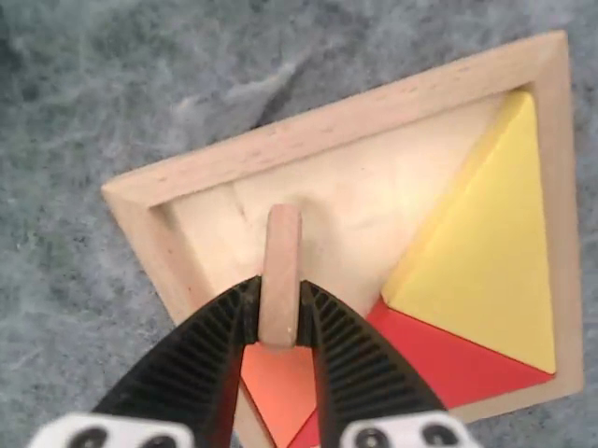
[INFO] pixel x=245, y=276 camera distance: 14 centimeters.
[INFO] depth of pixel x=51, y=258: 13 centimeters.
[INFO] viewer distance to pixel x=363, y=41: 11 centimeters.
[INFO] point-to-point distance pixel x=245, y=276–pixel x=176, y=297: 2 centimeters.
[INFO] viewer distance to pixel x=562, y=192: 13 centimeters.
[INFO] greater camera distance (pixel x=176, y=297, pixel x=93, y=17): Pixel x=176, y=297.
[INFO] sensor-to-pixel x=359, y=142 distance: 12 centimeters.
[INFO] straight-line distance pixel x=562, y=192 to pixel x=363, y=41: 7 centimeters.
